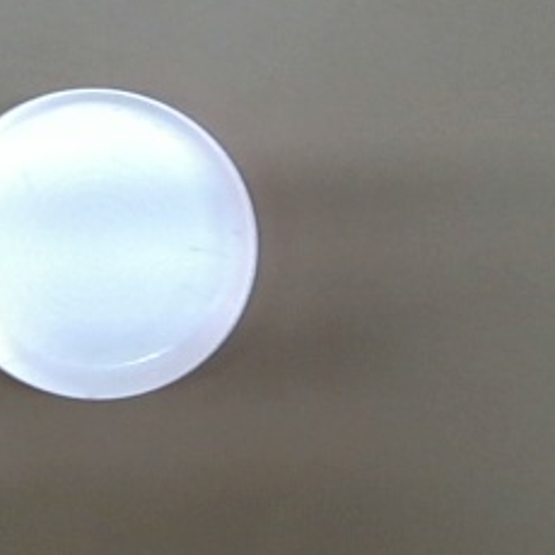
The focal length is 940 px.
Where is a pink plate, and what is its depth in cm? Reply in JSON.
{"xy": [100, 242], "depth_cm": 55.7}
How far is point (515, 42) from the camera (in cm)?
52.9
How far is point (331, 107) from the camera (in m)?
0.538
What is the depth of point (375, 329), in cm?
57.5
